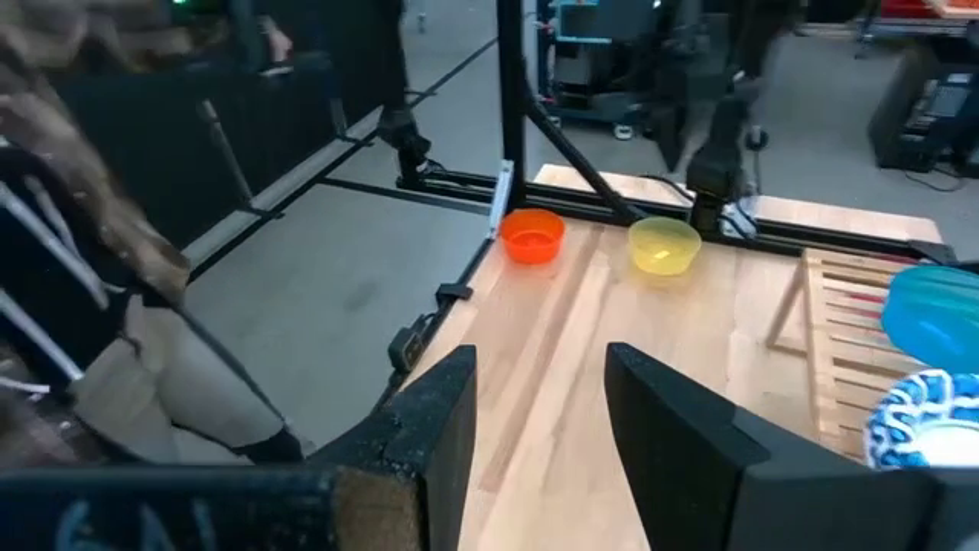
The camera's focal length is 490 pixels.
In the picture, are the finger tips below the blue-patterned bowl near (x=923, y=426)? no
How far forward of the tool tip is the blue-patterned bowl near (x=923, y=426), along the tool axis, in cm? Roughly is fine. 22 cm
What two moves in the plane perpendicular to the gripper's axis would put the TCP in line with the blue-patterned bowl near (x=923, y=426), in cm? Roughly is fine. right: 33 cm / down: 19 cm
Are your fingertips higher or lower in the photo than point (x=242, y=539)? higher
